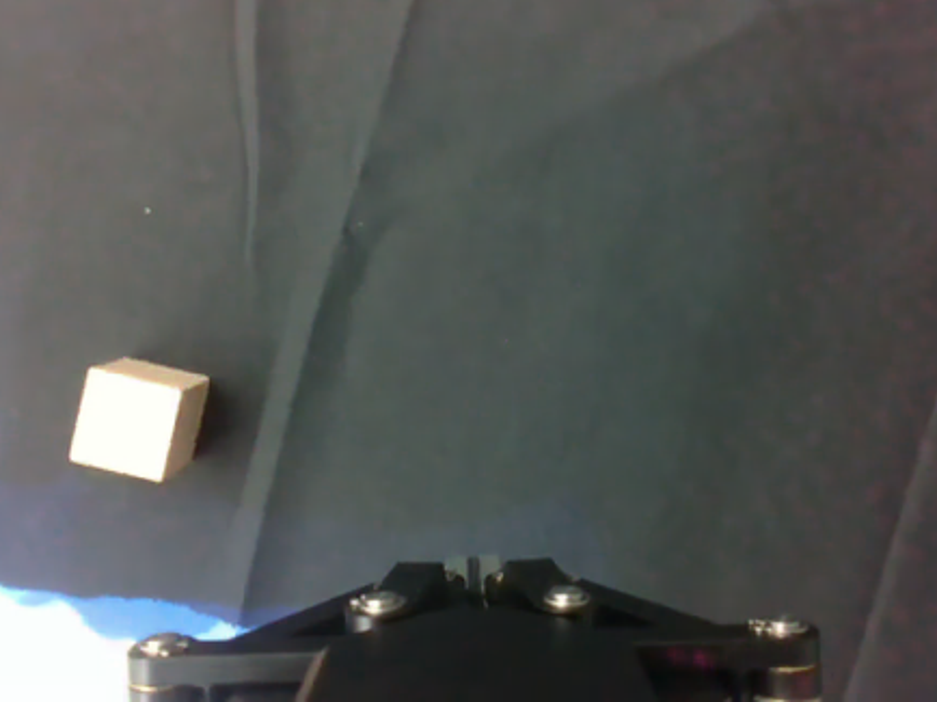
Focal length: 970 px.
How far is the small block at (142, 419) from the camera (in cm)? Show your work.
Real size ≈ 3.8 cm
Opposite edges: (80, 405), (197, 433)
Size in the image = sqrt((197 - 80)^2 + (433 - 405)^2) = 120 px
Distance = focal length * real size / size in the image = 970 * 3.8 / 120 = 30.7 cm
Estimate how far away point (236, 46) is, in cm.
32.7
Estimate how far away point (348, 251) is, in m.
0.329
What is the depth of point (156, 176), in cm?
33.2
